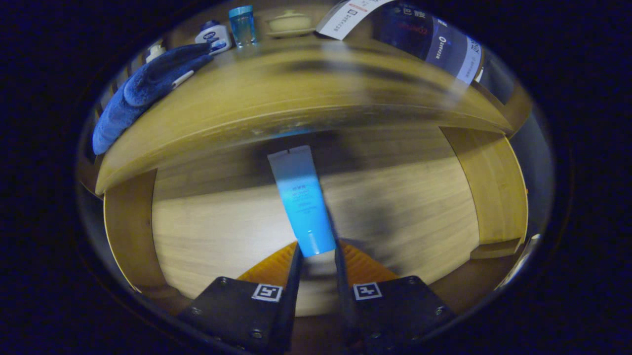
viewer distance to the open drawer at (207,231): 0.141 m.
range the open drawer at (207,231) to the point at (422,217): 0.242 m.
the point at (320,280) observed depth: 0.132 m.
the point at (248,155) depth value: 0.173 m.
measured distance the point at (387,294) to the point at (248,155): 0.192 m.
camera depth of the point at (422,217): 0.152 m.
